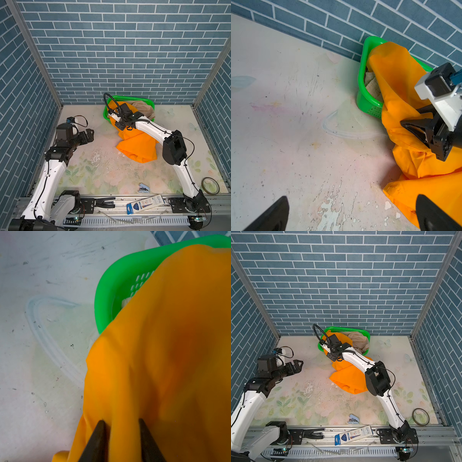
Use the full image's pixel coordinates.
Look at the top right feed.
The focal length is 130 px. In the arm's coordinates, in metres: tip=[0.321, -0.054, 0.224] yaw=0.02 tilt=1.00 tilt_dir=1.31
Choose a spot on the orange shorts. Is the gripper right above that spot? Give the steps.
Orange shorts: at (441, 190)
Going straight down, the gripper lands at: (308, 199)
Offset right in the image ~ 0.267 m
Offset up in the image ~ 0.014 m
Image right, in the arm's axes = (cos(yaw), sin(yaw)) = (cos(0.02), sin(0.02)) = (1.000, 0.020)
Image up, in the arm's axes = (-sin(yaw), cos(yaw)) = (-0.020, 1.000)
Move = offset right * image right + offset up * image up = 0.267 * (1.000, 0.020) + 0.014 * (-0.020, 1.000) = (0.267, 0.019) m
Target = tip + move = (0.321, -0.054) + (0.267, 0.019) = (0.588, -0.035) m
Length of the move = sqrt(0.267**2 + 0.019**2) = 0.268 m
Lined up (within 0.02 m)? 0.268 >= 0.02, so no
